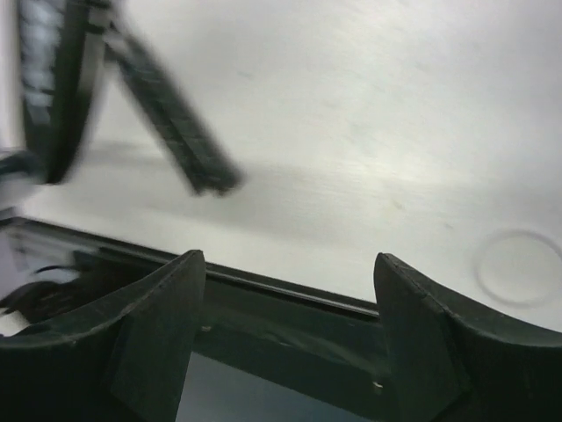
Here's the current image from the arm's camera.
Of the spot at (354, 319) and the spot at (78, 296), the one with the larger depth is the spot at (78, 296).
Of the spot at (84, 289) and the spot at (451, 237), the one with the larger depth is the spot at (84, 289).
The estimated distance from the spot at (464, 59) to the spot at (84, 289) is 54 centimetres.
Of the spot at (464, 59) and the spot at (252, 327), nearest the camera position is the spot at (464, 59).
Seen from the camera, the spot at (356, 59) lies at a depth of 31 centimetres.
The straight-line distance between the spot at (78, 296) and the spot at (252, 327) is 24 centimetres.
